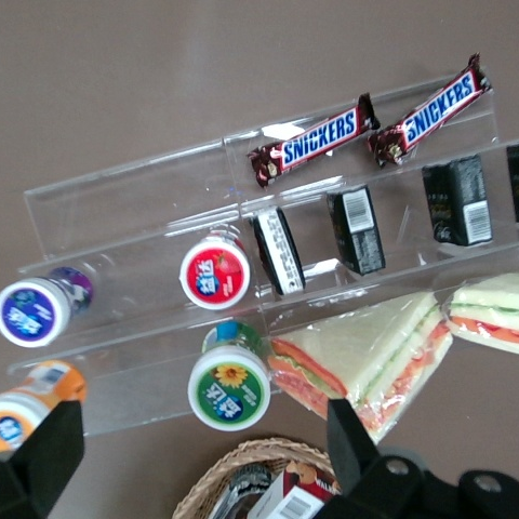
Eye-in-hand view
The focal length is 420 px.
For the slowest grab of the sandwich at x=360, y=357, should the gripper parked at the right or left edge of the picture be used?

Left.

Would lifting the sandwich at x=360, y=357 straight up in the picture leave it on the right side of the image?

Yes.

